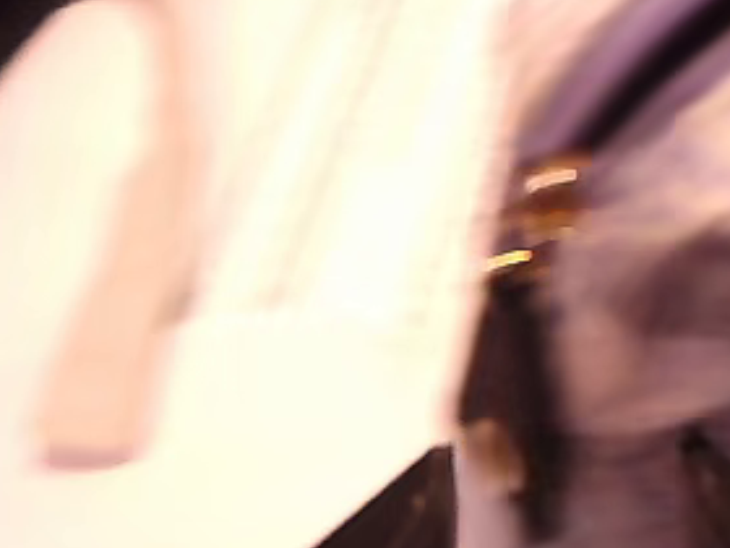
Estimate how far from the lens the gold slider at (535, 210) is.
~12 cm

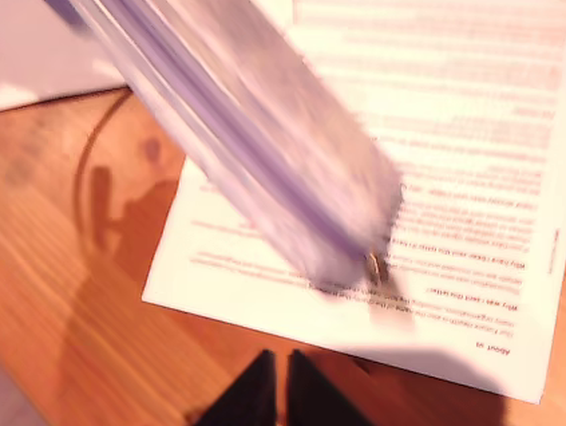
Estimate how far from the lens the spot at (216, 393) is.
~31 cm

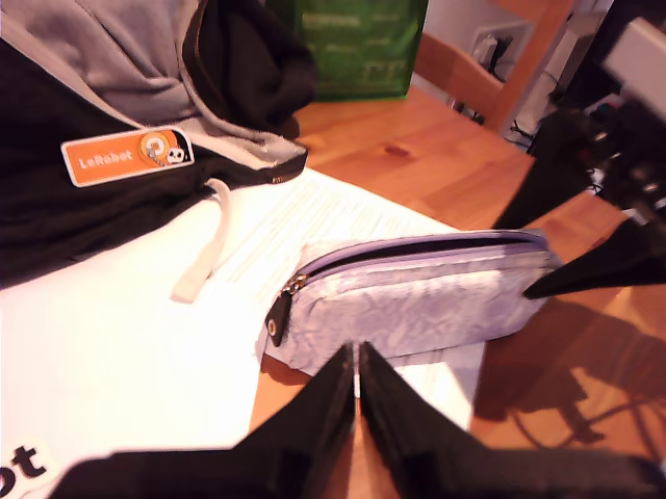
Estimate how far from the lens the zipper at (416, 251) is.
~27 cm

